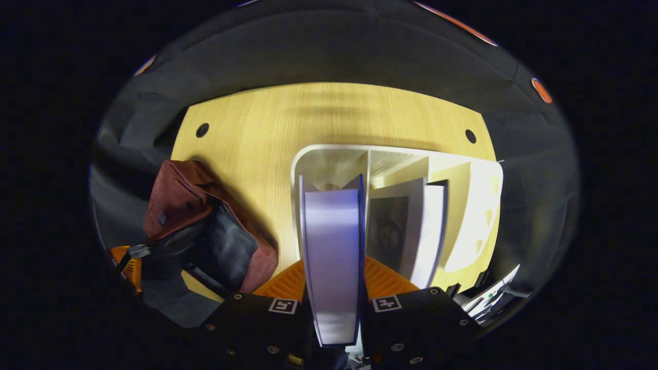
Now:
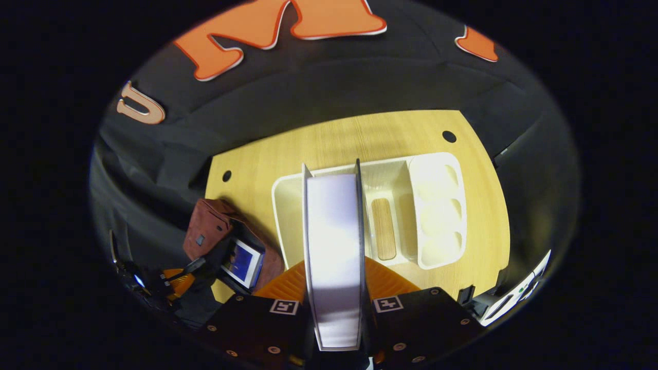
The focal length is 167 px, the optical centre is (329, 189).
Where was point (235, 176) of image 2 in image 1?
[213, 131]
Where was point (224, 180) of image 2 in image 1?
[198, 135]
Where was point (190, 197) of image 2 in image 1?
[155, 157]
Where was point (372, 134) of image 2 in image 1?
[398, 110]
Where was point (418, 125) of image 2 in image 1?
[443, 115]
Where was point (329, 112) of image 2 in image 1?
[362, 73]
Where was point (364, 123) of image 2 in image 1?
[390, 95]
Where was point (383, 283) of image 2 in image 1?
on the gripper
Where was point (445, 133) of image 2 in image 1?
[465, 131]
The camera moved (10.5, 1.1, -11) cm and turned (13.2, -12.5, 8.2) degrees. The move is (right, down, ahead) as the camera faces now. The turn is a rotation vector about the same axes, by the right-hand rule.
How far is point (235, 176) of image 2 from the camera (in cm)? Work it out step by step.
Match in image 1: (213, 131)
Lens distortion: too large to triangulate
Depth ≈ 58.7 cm
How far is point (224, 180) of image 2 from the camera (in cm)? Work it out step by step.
Match in image 1: (198, 135)
Lens distortion: too large to triangulate
Depth ≈ 60.2 cm
